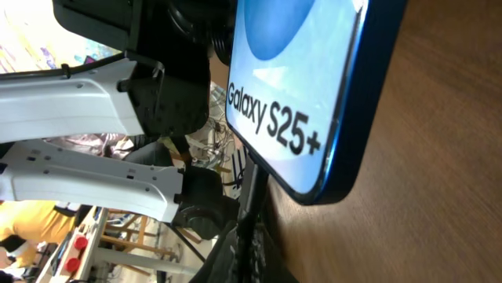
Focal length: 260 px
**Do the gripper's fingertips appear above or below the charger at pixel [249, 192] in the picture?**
below

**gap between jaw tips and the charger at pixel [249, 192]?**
approximately 2.3 centimetres

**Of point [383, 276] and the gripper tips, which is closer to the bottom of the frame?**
point [383, 276]

